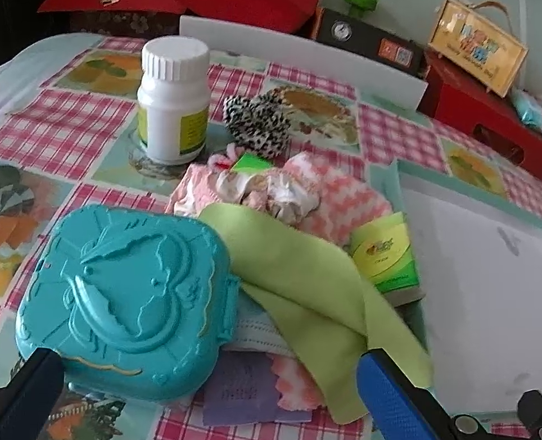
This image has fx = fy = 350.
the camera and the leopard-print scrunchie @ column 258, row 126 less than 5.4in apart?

no

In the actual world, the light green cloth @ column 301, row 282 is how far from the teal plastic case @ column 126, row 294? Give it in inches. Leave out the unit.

3.6

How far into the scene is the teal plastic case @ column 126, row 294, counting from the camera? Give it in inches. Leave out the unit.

4.5

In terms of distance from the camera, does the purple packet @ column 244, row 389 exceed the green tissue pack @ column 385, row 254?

no

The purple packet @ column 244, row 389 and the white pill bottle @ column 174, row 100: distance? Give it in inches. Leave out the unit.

7.9

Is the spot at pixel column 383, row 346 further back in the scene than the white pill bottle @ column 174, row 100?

no

